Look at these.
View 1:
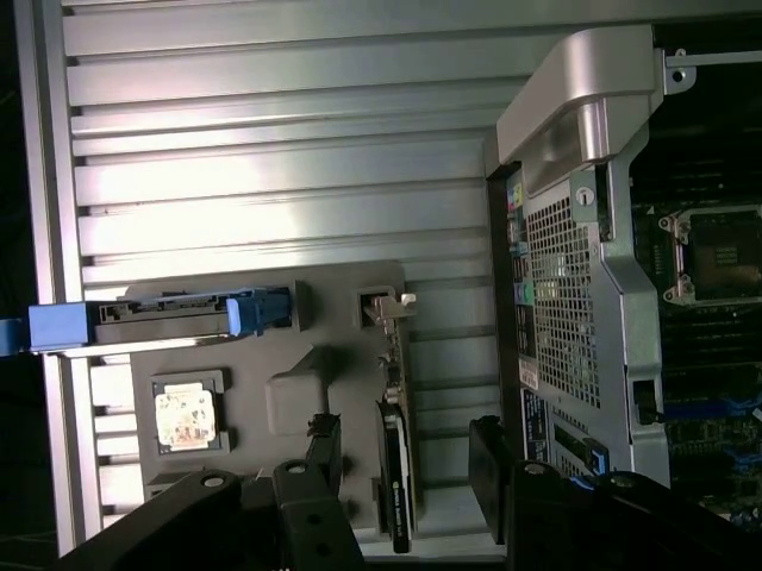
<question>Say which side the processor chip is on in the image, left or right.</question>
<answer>left</answer>
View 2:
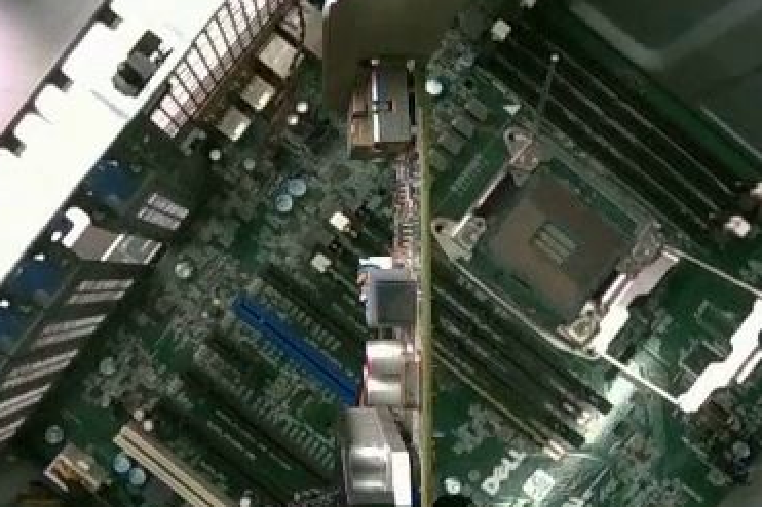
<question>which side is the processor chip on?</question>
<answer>right</answer>
